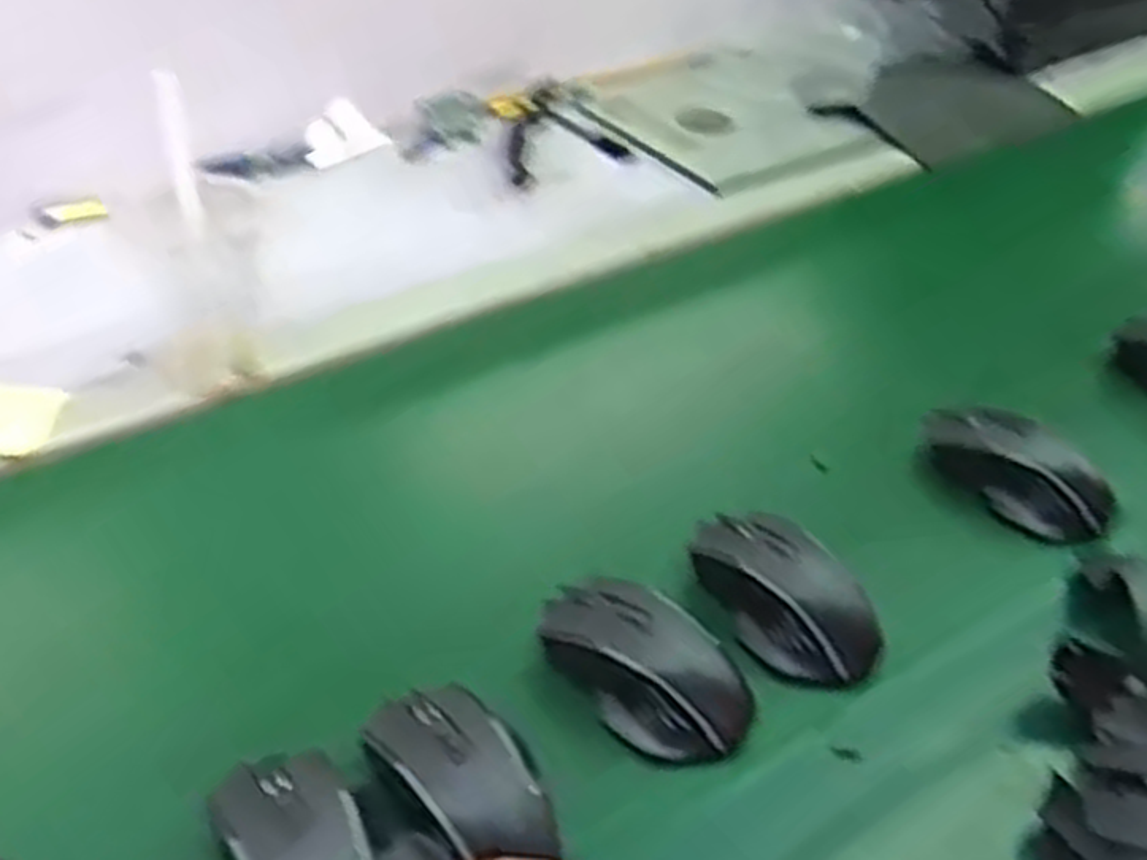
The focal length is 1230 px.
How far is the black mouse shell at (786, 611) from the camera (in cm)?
68.0
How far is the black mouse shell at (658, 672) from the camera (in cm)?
63.0
